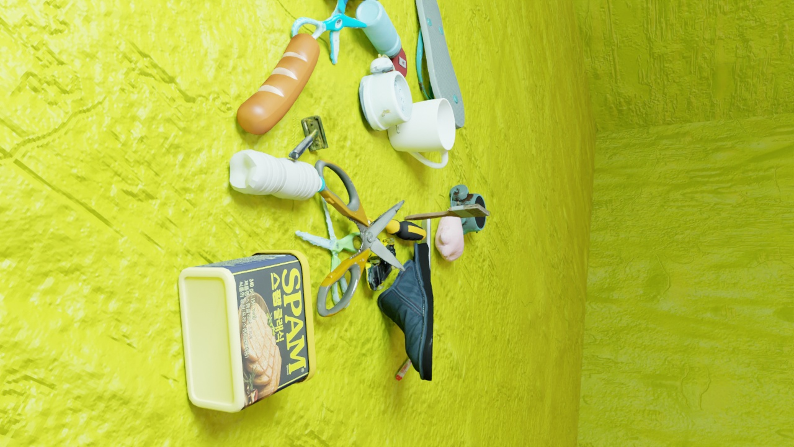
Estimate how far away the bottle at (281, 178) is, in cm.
62.0
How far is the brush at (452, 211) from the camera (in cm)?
90.9
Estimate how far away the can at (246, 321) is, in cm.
54.3
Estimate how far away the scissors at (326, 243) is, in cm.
73.8
